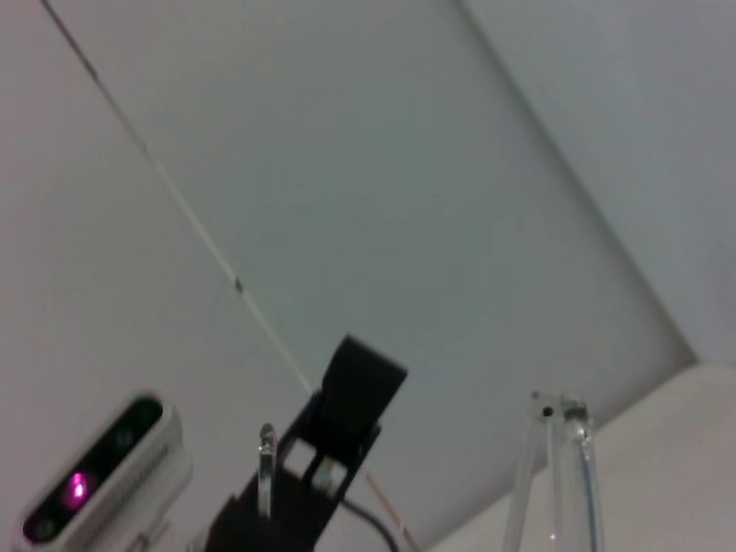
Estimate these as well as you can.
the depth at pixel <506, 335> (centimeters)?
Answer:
Around 74.2cm.
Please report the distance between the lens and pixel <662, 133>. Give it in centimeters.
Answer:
Around 60.6cm.
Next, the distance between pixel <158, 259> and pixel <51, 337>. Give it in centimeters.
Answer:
Around 11.9cm.
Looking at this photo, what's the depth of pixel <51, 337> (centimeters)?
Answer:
Around 64.9cm.
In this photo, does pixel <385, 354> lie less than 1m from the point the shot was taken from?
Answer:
Yes.
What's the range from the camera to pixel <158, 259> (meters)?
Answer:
Around 0.661m.
